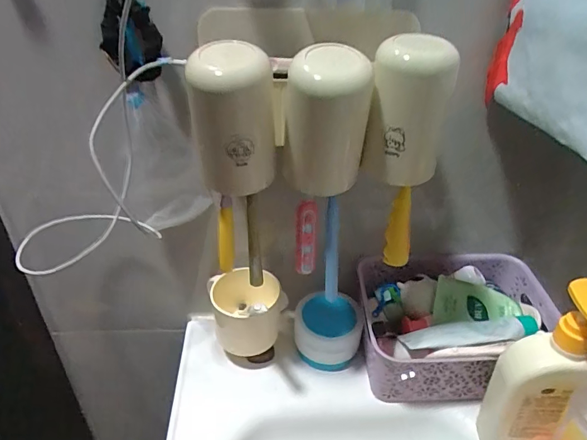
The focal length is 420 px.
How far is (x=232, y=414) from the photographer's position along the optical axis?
1.677 feet

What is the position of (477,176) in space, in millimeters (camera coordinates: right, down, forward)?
(264, -63, 604)

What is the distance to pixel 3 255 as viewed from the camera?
0.56 m

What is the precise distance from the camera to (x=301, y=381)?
54.5cm

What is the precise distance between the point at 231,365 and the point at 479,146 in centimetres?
44.1

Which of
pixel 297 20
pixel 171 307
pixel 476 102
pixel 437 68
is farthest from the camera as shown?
pixel 171 307

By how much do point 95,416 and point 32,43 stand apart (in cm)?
61.0

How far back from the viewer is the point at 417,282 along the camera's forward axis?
559 millimetres

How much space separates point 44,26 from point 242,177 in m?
0.25

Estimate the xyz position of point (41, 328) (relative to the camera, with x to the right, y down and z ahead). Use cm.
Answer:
(-37.3, 16.1, 62.4)

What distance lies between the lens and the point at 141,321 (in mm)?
615

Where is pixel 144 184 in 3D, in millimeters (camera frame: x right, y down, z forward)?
(-165, -40, 466)

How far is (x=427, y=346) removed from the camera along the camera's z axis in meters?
0.48

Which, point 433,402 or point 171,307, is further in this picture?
point 171,307

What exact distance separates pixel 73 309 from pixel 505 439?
57.5 centimetres

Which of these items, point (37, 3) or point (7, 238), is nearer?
point (37, 3)

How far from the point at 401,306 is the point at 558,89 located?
317mm

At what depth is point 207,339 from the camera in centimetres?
58.3

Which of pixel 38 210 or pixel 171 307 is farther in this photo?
pixel 171 307

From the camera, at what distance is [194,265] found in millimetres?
549

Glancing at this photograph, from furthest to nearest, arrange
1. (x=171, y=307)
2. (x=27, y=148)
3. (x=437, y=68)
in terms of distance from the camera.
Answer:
(x=171, y=307), (x=27, y=148), (x=437, y=68)

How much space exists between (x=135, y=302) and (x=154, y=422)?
0.928 feet

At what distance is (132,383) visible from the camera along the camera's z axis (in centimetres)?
69.7
